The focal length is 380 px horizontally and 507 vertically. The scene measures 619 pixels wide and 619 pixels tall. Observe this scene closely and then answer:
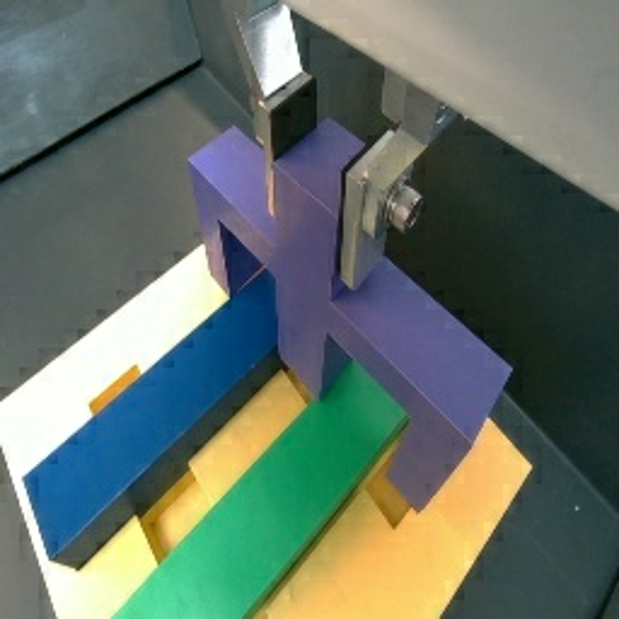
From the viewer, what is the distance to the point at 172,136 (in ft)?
1.338

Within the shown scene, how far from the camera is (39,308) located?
0.318 meters

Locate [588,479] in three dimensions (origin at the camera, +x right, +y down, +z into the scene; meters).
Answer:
(0.201, 0.090, 0.263)

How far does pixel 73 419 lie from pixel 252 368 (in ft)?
0.368

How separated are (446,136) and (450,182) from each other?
0.025 metres

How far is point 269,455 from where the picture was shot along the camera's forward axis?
19.1 cm

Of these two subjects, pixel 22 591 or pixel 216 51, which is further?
pixel 216 51

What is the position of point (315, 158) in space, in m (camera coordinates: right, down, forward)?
(0.005, -0.041, 0.135)

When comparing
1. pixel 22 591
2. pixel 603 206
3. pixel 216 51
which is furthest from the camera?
pixel 216 51

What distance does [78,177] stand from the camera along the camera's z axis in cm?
38.2

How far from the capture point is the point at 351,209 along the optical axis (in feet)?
0.381

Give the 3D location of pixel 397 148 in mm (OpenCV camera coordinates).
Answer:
(28, -36, 111)

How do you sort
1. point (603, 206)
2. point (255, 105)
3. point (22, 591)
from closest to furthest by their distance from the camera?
point (255, 105) → point (603, 206) → point (22, 591)

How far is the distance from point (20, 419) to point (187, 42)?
14.33 inches

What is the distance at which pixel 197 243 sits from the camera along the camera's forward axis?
348 mm

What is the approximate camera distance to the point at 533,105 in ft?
0.202

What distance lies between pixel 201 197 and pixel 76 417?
0.129 meters

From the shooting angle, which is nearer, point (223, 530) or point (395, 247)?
point (223, 530)

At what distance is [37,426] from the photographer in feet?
0.728

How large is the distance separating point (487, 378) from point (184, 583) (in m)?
0.144

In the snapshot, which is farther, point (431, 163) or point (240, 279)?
point (431, 163)

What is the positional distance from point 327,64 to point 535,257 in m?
0.198

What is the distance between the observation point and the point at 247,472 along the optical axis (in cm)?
18.7
